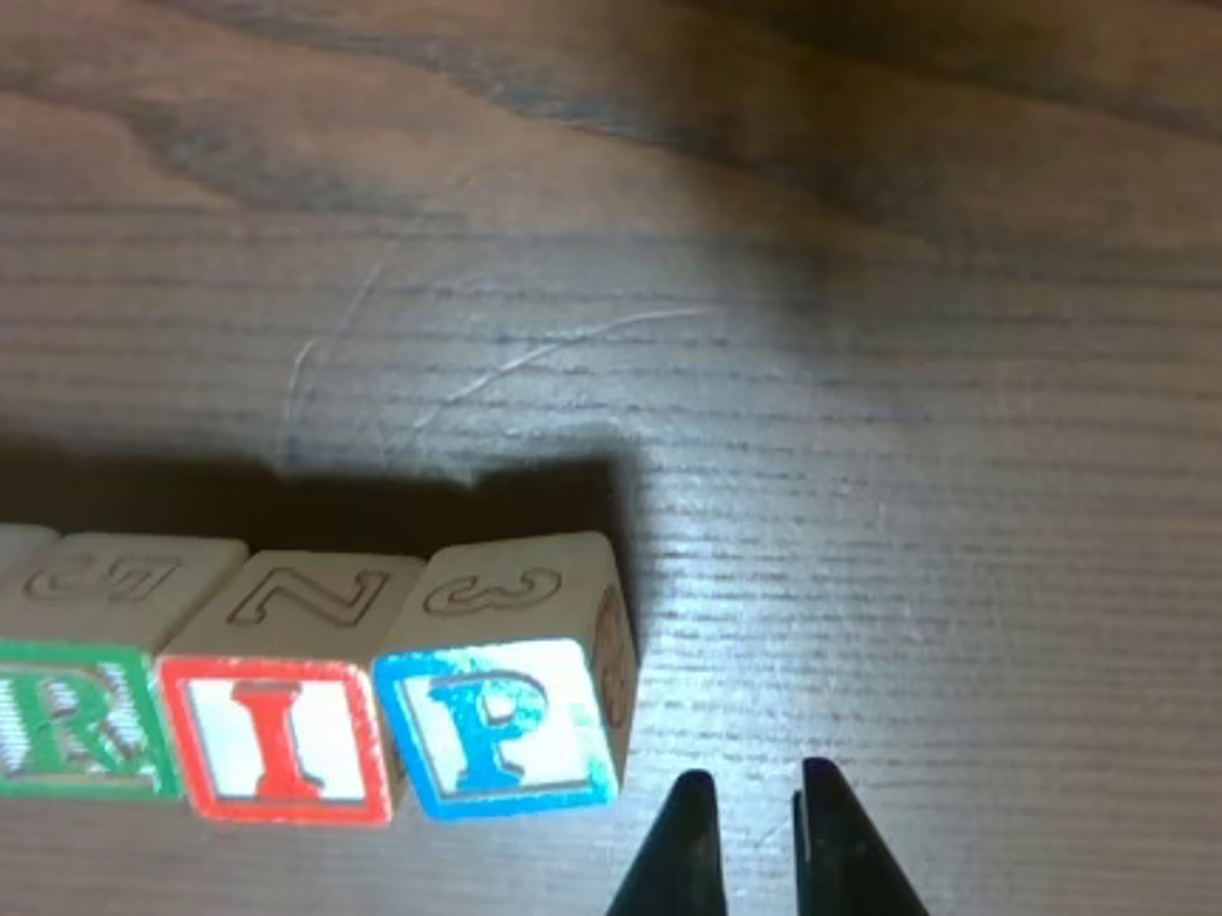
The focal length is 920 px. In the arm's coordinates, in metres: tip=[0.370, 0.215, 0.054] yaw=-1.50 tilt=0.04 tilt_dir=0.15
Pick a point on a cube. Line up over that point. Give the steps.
Cube: at (267, 693)
Spot straight below the gripper: (736, 572)
Gap right in the picture ≈ -0.064 m
Gap up in the picture ≈ -0.004 m
Picture right, in the arm's axes = (cos(yaw), sin(yaw)) = (cos(-1.50), sin(-1.50)) = (0.071, -0.997)
Picture up, in the arm's axes = (-sin(yaw), cos(yaw)) = (0.997, 0.071)
Move = gap right × picture right + gap up × picture up = -0.064 × (0.071, -0.997) + (-0.004) × (0.997, 0.071) = (-0.009, 0.064) m
Target = tip + move = (0.370, 0.215) + (-0.009, 0.064) = (0.361, 0.279) m
Length of the move = √((-0.009)² + 0.064²) = 0.065 m
Lined up before the move (within 0.02 m)? 0.065 ≥ 0.02, so no
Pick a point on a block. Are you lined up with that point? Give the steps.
Block: at (506, 665)
Spot straight below the gripper: (736, 572)
Gap right in the picture ≈ -0.031 m
Gap up in the picture ≈ 0.001 m
Picture right, in the arm's axes = (cos(yaw), sin(yaw)) = (cos(-1.50), sin(-1.50)) = (0.071, -0.997)
Picture up, in the arm's axes = (-sin(yaw), cos(yaw)) = (0.997, 0.071)
Move = gap right × picture right + gap up × picture up = -0.031 × (0.071, -0.997) + 0.001 × (0.997, 0.071) = (-0.001, 0.031) m
Target = tip + move = (0.370, 0.215) + (-0.001, 0.031) = (0.369, 0.246) m
Length of the move = √((-0.001)² + 0.031²) = 0.031 m
Lined up (within 0.02 m)? 0.031 ≥ 0.02, so no
